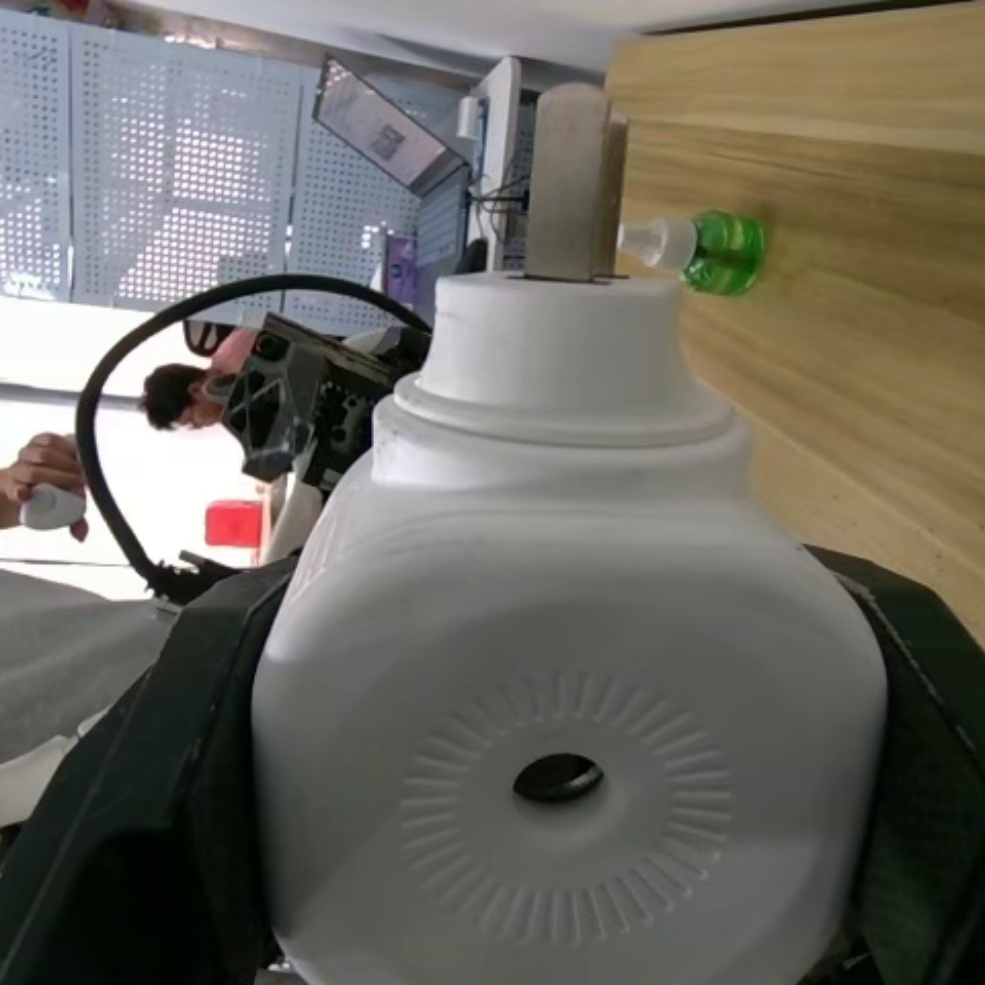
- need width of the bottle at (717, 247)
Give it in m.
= 0.036
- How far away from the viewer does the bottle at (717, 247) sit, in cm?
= 43.2
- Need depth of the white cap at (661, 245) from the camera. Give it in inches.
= 16.7
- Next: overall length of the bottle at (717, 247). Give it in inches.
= 2.8
